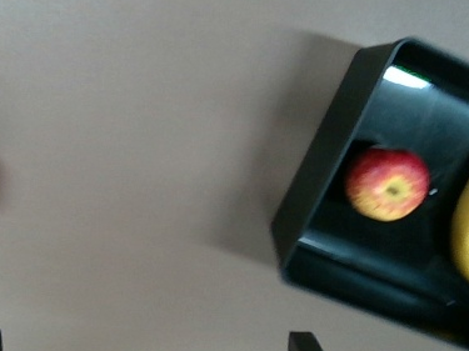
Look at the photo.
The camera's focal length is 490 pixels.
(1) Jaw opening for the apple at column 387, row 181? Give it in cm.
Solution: 8
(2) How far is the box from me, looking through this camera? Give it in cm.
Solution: 51
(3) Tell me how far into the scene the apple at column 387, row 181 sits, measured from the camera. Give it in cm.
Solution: 46
